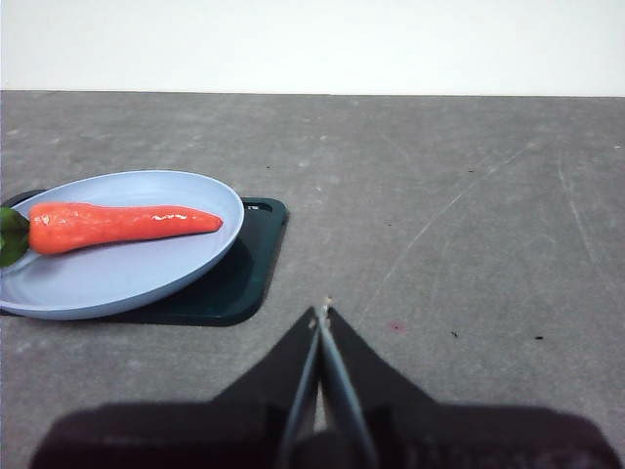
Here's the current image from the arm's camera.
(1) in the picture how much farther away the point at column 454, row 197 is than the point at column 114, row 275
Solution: ~110 millimeters.
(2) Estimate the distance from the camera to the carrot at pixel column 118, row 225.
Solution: ~341 millimeters.
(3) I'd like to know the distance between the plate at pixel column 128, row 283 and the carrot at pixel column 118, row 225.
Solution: ~52 millimeters.
